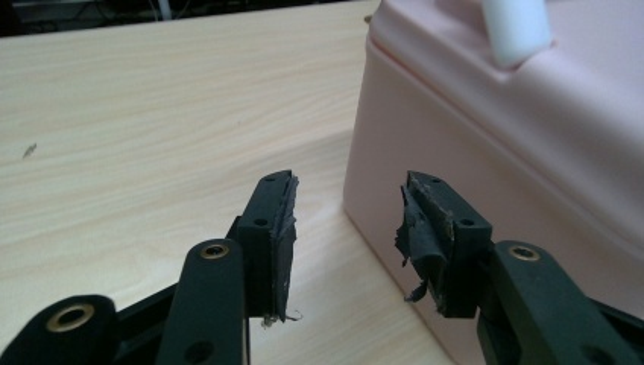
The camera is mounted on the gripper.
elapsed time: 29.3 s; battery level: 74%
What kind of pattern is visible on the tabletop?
The tabletop displays a light wood-grain pattern.
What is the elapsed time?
The elapsed time is 29.3 s.
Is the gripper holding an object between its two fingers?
No, there is nothing held between the gripper's fingers.
How far is the box wall at [494, 151] away from point [303, 72]?
About 11.8 in
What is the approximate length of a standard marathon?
About 42.2 kilometres
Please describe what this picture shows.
The picture shows a black two-fingered gripper with worn fingertips above a light wooden surface, beside a pale pink box-like object with a white part on top.
what is distance of the box wall at [494, 151] to the camera
About 4.5 in
